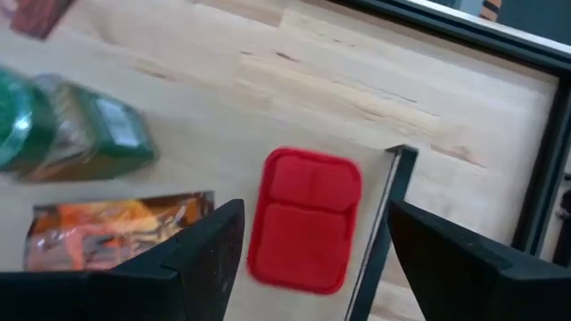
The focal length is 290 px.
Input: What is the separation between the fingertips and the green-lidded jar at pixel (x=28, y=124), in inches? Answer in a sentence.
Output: The distance separating the green-lidded jar at pixel (x=28, y=124) from the fingertips is 4.7 inches.
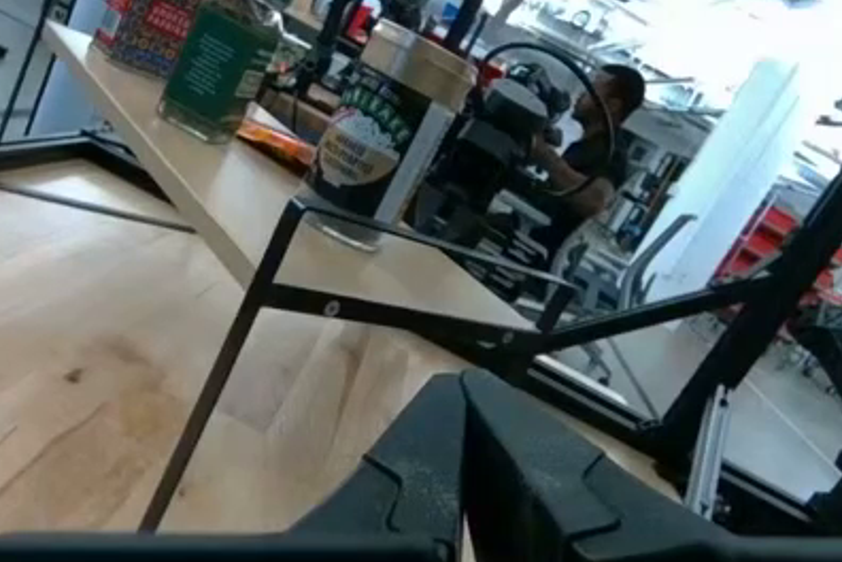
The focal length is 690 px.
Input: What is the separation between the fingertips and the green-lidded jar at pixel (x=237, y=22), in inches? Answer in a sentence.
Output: The distance separating the green-lidded jar at pixel (x=237, y=22) from the fingertips is 14.1 inches.
